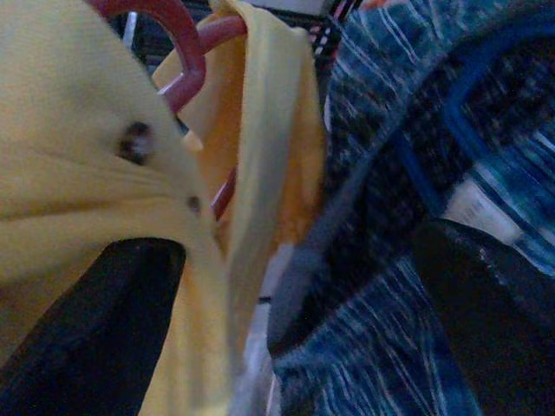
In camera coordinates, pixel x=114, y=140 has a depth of 7.6 cm.
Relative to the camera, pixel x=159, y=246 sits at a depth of 8.2 cm.
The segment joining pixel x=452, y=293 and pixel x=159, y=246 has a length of 6.8 cm.
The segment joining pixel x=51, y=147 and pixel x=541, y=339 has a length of 9.8 cm.
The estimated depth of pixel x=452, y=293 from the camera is 7.9 cm.
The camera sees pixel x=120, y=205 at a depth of 7.9 cm.
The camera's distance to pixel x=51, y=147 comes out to 6.9 cm.
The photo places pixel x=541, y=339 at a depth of 6.1 cm.
